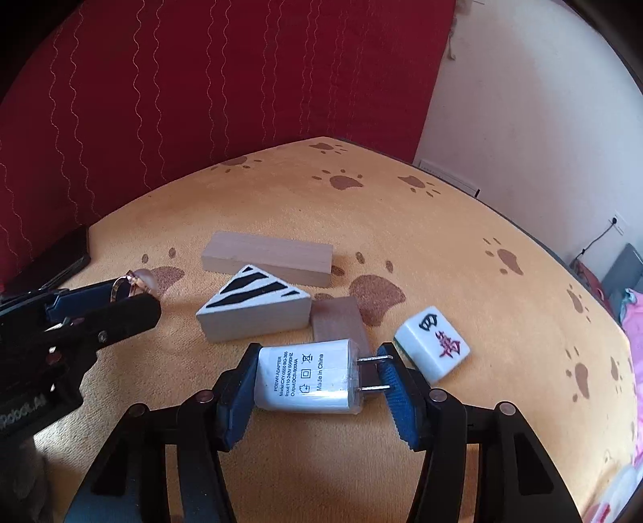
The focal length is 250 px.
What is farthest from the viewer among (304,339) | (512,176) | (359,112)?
(512,176)

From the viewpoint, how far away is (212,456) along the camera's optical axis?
0.049 metres

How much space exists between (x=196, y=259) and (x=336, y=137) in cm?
49.9

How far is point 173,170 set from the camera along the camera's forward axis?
249 millimetres

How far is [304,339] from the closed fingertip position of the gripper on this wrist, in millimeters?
15

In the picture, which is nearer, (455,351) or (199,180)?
(455,351)

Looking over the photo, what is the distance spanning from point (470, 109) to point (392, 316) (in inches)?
57.89

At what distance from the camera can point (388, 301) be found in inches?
6.48

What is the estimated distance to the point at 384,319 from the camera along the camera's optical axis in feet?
0.505

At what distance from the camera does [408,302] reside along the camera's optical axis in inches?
6.53

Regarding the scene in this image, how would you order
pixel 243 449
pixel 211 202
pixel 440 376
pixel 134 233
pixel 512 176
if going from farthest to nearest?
pixel 512 176 → pixel 211 202 → pixel 134 233 → pixel 440 376 → pixel 243 449

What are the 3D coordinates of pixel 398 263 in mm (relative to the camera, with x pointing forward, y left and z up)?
(192, -60, 16)

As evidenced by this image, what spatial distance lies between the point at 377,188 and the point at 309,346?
24.0 cm

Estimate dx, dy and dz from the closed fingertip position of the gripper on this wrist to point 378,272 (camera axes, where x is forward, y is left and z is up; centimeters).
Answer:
(5.3, -4.0, 4.5)

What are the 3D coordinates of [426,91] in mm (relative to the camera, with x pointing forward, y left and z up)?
(898, -525, 979)

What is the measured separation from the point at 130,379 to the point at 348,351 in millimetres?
122

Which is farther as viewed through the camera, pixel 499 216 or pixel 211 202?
pixel 499 216

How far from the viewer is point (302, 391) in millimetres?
89

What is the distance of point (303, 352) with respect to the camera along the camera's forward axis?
98 millimetres

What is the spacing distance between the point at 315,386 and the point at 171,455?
0.083 m

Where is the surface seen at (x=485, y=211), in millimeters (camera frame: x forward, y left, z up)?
(303, -244, 109)

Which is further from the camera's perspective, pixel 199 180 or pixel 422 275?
pixel 199 180

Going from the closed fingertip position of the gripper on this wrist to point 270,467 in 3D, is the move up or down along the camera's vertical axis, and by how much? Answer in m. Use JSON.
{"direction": "down", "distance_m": 0.047}

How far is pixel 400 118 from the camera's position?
31.50 inches

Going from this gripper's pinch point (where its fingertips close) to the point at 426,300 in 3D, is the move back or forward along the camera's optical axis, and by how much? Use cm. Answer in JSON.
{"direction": "forward", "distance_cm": 4.0}

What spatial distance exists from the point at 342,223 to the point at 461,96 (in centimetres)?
141.9

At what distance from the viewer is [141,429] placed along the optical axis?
5.1 cm
